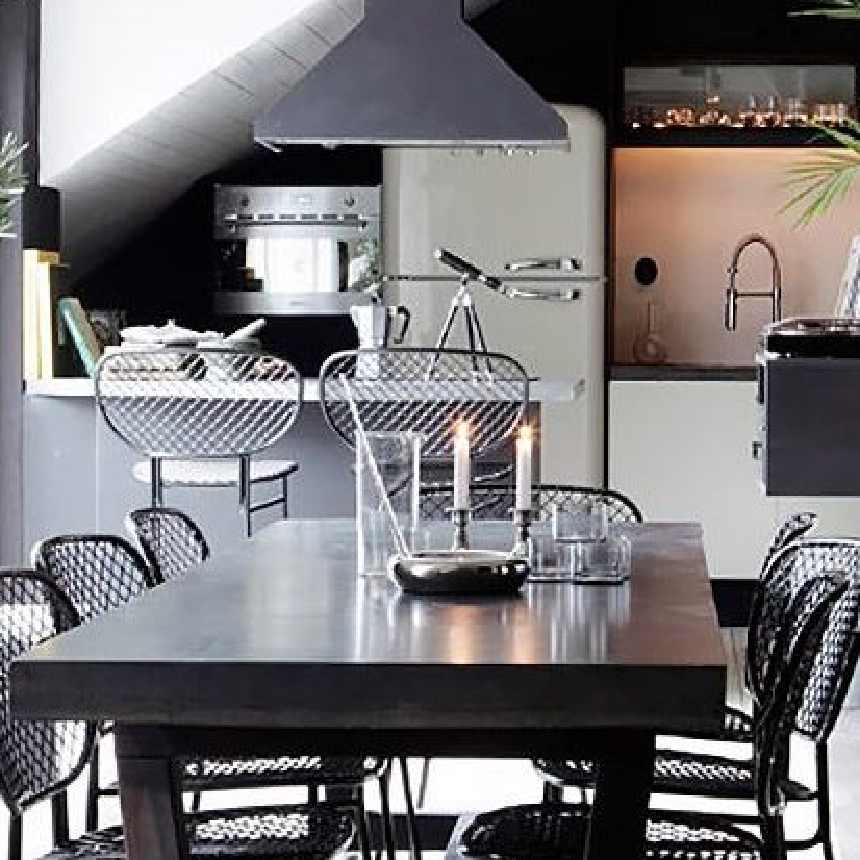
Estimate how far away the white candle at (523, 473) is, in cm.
440.6
